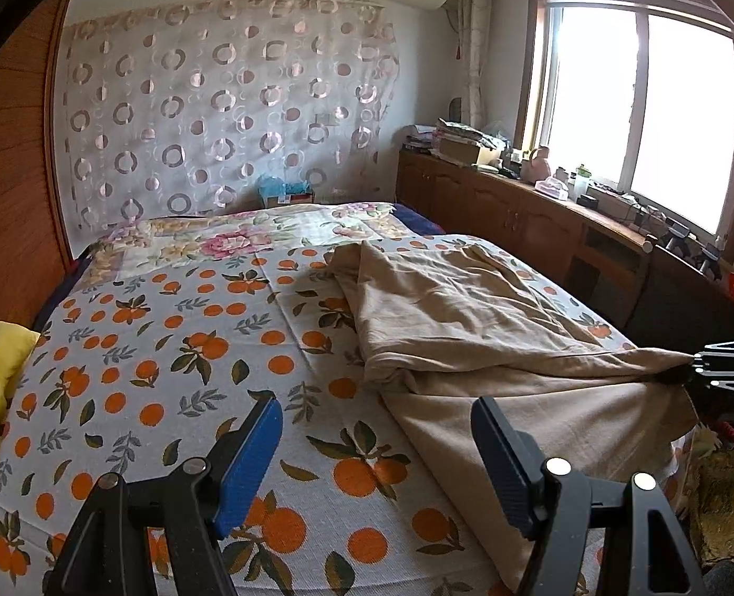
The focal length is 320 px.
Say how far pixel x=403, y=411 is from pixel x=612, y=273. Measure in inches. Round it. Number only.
52
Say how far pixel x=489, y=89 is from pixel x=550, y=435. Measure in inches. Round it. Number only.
94
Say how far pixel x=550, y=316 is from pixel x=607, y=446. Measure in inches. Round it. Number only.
7
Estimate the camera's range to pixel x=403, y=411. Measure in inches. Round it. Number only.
8
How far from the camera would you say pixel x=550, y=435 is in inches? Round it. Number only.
6
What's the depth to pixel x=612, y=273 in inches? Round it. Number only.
42
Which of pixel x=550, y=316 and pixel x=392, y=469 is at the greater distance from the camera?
pixel x=550, y=316
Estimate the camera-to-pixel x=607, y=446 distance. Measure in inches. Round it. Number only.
6
